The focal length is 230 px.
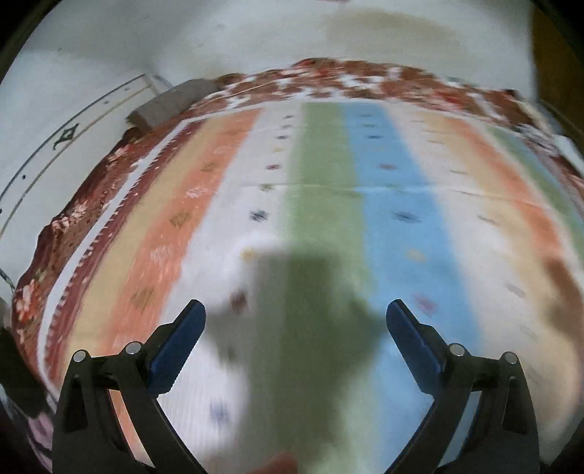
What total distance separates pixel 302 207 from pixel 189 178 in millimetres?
237

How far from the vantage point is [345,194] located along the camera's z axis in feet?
0.985

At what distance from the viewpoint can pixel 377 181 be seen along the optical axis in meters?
0.313

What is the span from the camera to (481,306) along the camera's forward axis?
0.171 meters

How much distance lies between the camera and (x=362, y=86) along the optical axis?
2.133 feet

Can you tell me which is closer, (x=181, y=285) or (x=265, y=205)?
(x=181, y=285)

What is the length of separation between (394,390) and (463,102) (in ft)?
3.247

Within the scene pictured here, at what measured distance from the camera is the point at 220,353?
0.181 metres

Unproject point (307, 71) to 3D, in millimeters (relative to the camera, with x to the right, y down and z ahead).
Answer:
(49, -719, 748)

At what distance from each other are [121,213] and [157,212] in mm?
116

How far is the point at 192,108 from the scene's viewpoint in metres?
0.712

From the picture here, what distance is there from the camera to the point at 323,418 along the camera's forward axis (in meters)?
0.139

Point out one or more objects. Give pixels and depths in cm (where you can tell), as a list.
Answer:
- pale floor [73,91]
- striped cloth [329,182]: 31.9 cm
- grey block [172,104]: 68.8 cm

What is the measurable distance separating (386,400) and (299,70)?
41.98 inches

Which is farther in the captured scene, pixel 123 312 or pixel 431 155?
pixel 431 155

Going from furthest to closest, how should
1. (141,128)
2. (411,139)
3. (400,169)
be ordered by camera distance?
1. (141,128)
2. (411,139)
3. (400,169)

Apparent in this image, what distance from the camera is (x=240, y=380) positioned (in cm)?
16.5

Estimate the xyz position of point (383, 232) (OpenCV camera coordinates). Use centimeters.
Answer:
(10.3, -1.1, 25.2)
